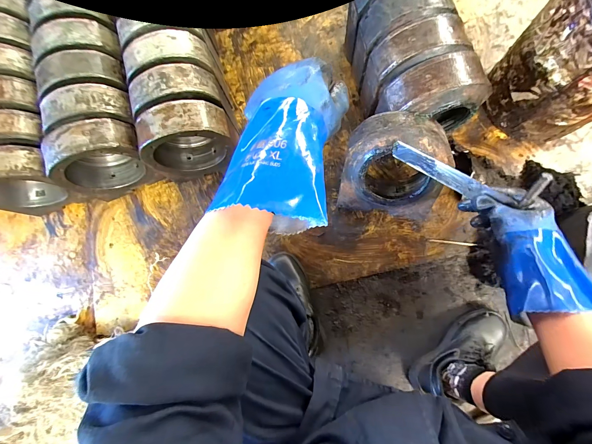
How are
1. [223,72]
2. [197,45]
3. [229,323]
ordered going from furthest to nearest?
[223,72] > [197,45] > [229,323]

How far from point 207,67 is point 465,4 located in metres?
0.814

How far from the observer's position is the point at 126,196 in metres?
0.826

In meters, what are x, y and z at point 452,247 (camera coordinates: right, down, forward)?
(0.416, 0.069, 0.710)

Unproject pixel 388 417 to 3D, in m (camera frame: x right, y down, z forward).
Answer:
(0.091, 0.192, 0.261)

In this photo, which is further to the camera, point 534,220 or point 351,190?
point 351,190

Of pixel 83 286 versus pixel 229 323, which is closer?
pixel 229 323

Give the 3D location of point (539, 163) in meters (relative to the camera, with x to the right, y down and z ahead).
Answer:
(0.675, -0.162, 0.738)

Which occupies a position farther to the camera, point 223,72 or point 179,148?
point 223,72

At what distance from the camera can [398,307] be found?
2.341 feet

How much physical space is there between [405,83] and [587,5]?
299mm

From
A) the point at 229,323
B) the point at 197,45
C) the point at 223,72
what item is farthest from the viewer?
the point at 223,72

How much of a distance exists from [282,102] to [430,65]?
0.462 m

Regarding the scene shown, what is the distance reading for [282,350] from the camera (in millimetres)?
328

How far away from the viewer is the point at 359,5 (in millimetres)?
647

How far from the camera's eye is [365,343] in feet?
2.263

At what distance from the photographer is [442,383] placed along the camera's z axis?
1.900ft

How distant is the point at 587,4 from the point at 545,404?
2.097ft

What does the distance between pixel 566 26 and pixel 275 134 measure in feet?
2.148

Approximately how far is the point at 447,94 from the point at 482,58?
422 mm

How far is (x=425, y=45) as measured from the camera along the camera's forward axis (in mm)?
552

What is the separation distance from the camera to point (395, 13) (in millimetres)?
584

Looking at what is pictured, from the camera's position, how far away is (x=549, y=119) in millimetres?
647
